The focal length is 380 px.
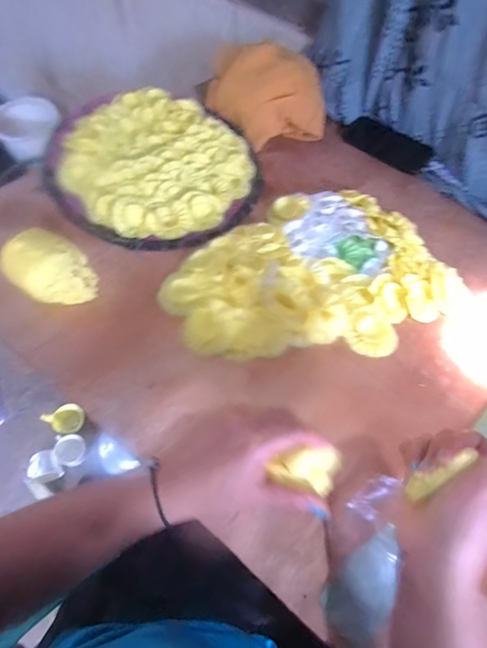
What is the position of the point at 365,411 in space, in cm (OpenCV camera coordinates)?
(14.8, 10.7, 45.5)

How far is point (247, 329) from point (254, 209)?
23.0 centimetres

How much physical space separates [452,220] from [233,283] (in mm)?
401

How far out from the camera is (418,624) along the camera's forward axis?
10.77 inches

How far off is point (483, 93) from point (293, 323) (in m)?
0.494

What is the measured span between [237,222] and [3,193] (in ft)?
1.209

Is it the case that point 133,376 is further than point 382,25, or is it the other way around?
point 382,25

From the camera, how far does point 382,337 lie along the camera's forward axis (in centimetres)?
49.7

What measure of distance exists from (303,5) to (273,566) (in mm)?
907

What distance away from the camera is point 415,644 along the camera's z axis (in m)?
0.270

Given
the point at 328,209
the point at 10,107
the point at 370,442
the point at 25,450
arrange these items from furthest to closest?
the point at 10,107
the point at 25,450
the point at 328,209
the point at 370,442

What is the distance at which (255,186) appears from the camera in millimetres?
627

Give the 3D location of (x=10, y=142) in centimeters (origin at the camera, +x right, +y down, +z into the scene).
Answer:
(-92.4, -72.0, 148.9)

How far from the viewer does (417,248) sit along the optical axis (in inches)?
22.71

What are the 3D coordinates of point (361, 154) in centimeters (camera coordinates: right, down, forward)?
(22.3, -31.9, 70.6)

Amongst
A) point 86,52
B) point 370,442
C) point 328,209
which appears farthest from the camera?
point 86,52

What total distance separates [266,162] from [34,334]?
0.457 metres

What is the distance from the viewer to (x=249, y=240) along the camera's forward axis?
56.4cm

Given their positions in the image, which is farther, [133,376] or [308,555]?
[133,376]

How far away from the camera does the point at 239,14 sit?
31.34 inches

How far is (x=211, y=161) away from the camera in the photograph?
64.7 centimetres

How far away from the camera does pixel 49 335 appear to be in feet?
1.640

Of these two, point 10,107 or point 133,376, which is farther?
point 10,107
